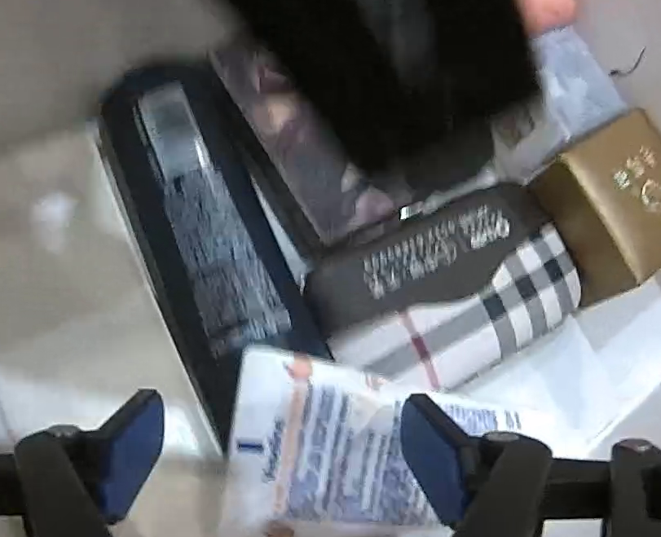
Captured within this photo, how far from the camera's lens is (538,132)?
248 mm

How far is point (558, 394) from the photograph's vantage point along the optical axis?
258 millimetres

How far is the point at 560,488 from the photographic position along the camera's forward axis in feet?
0.281

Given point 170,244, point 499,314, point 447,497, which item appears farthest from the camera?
point 499,314

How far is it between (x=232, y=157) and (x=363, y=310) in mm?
76

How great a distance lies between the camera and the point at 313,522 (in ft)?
0.686

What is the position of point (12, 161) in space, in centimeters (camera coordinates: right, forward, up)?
(-12.5, 21.6, 4.2)

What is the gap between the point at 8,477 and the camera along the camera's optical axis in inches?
3.11

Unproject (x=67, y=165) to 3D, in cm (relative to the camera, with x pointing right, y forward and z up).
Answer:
(-10.8, 23.3, 4.2)

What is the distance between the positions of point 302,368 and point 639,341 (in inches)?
6.90

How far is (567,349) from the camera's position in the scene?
0.266 metres

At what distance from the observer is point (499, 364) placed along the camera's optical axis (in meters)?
0.257

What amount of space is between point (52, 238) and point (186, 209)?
62 mm

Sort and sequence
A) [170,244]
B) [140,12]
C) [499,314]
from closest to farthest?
[140,12] < [170,244] < [499,314]

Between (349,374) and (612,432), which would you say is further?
(612,432)

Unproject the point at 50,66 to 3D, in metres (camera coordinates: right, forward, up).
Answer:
(-0.094, 0.184, 0.069)

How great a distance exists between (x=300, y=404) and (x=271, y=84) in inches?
5.02

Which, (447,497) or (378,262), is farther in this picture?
(378,262)

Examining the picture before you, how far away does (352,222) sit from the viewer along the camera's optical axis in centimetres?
23.6

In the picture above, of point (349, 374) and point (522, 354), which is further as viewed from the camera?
point (522, 354)

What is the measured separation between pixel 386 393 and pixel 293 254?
0.066 meters

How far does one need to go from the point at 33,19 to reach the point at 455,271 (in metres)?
0.178

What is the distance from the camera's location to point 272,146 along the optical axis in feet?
0.778
